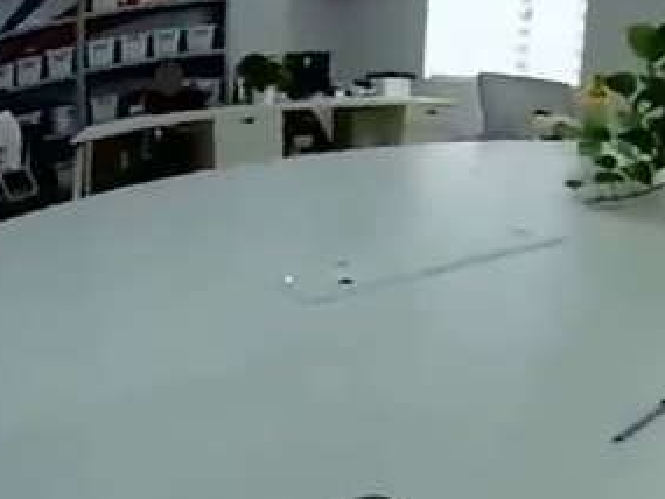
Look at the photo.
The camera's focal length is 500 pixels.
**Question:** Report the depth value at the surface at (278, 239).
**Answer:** 0.50 metres

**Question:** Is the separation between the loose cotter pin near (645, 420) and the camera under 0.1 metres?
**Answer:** no

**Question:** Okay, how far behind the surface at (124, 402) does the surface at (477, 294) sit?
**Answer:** 0.10 metres

